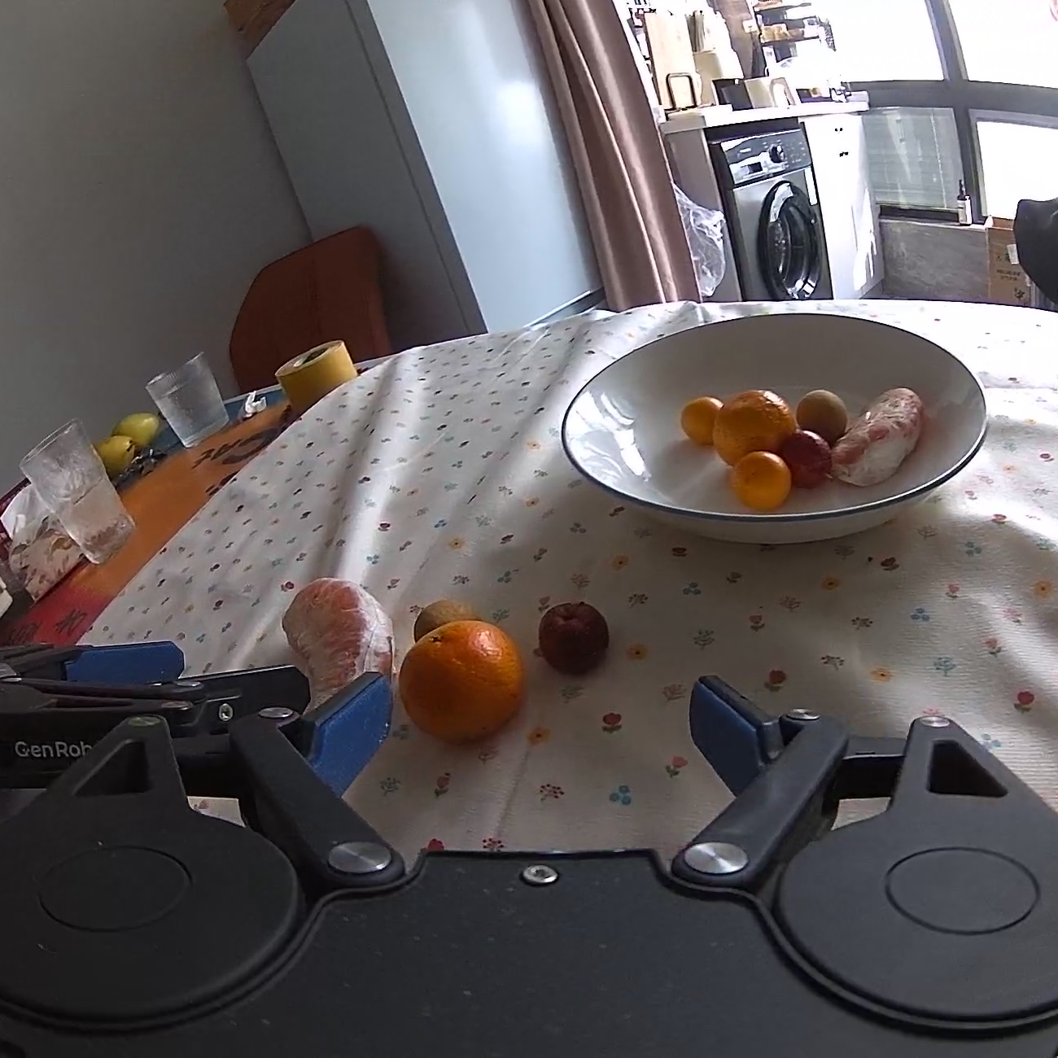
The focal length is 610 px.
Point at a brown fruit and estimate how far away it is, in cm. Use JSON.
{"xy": [573, 630], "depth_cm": 21.2}
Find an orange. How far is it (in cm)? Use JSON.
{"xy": [461, 677], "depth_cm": 19.1}
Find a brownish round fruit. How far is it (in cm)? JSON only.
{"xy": [808, 456], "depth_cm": 23.9}
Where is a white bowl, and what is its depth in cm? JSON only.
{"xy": [623, 439], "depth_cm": 30.6}
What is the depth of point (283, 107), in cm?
100.5
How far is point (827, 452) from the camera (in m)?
0.238
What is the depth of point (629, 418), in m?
0.319
